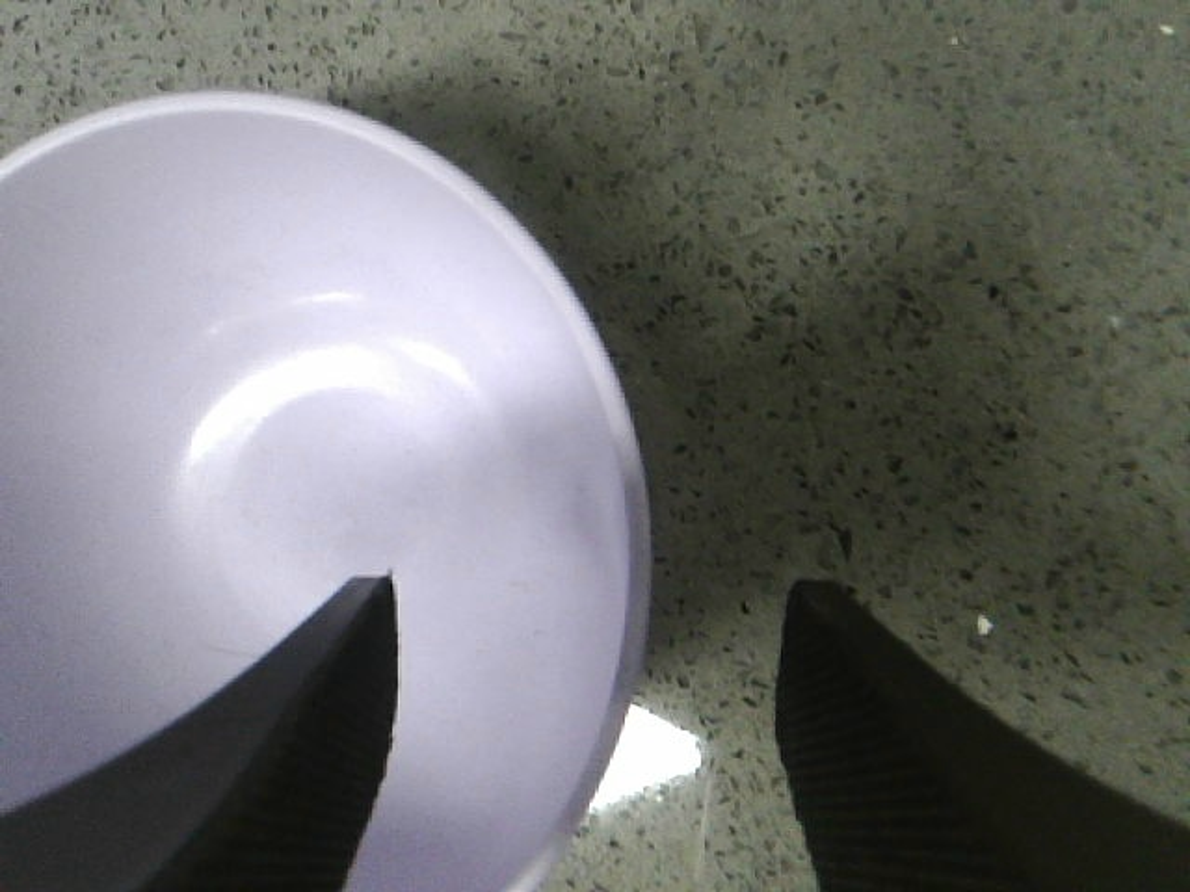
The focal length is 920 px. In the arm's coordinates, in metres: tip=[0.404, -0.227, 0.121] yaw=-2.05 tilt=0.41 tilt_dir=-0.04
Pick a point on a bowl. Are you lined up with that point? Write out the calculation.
Bowl: at (300, 367)
Where the gripper would land: (603, 632)
Error right in the picture ≈ -0.068 m
Error up in the picture ≈ 0.039 m
Picture right, in the arm's axes = (cos(yaw), sin(yaw)) = (cos(-2.05), sin(-2.05)) = (-0.461, -0.887)
Picture up, in the arm's axes = (-sin(yaw), cos(yaw)) = (0.887, -0.461)
Move = error right × picture right + error up × picture up = -0.068 × (-0.461, -0.887) + 0.039 × (0.887, -0.461) = (0.066, 0.042) m
New position = tip + move = (0.404, -0.227) + (0.066, 0.042) = (0.470, -0.185) m
Distance to move = √(0.066² + 0.042²) = 0.078 m
Lined up (within 0.02 m)? 0.078 ≥ 0.02, so no
